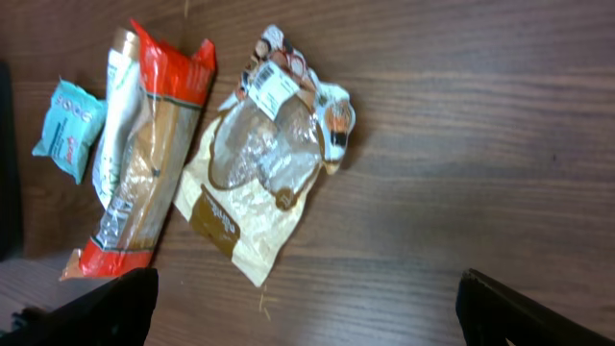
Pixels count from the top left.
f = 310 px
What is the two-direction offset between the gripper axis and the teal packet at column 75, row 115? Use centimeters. left: 29.9; down: 2.9
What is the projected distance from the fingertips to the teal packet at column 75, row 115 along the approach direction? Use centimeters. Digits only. 31.9
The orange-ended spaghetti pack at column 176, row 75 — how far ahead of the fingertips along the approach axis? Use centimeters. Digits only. 24.7
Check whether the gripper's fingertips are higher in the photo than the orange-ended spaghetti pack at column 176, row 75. no
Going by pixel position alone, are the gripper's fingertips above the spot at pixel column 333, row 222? no
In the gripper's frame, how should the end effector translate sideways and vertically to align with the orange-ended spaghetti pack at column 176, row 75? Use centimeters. left: 12.9; up: 3.0
